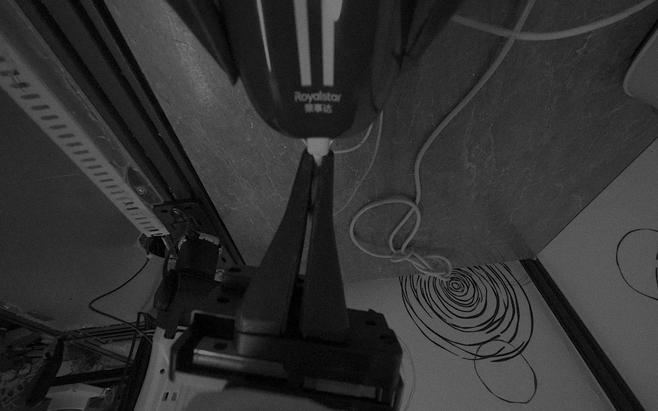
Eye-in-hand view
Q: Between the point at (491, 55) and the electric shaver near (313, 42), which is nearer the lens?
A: Closer: the electric shaver near (313, 42)
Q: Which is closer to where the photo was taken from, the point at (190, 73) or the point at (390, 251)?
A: Pretty sure it's the point at (190, 73).
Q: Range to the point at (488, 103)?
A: I'd say 33.1 cm.
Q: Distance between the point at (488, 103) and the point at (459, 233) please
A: Around 28.4 cm.
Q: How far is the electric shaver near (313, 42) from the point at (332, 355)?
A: Just about 10.5 cm.
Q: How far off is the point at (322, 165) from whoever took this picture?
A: Close to 12.0 cm.
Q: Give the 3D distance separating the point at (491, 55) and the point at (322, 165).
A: Looks like 28.3 cm.
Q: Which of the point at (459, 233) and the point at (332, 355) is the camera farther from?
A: The point at (459, 233) is further.
